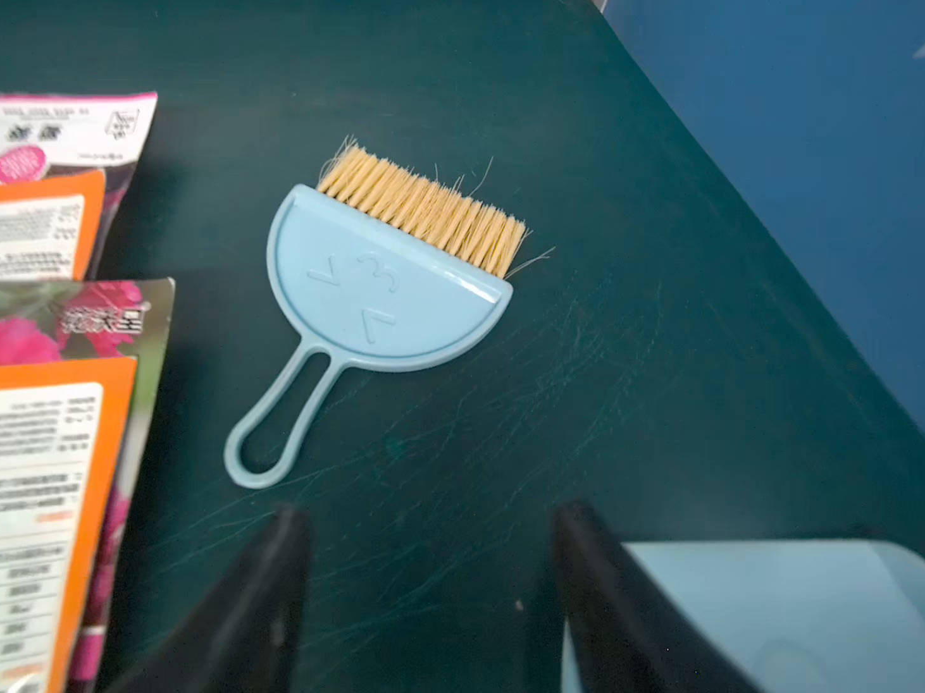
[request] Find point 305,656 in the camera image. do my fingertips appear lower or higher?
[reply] Higher
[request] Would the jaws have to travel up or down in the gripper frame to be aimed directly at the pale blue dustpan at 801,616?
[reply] down
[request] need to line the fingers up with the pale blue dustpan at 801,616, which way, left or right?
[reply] right
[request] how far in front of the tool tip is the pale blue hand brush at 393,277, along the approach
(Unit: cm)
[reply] 12.8
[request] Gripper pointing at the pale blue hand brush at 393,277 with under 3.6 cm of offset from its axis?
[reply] Yes
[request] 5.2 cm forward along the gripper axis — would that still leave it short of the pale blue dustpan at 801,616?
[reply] No
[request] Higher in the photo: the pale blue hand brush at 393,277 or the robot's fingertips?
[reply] The pale blue hand brush at 393,277
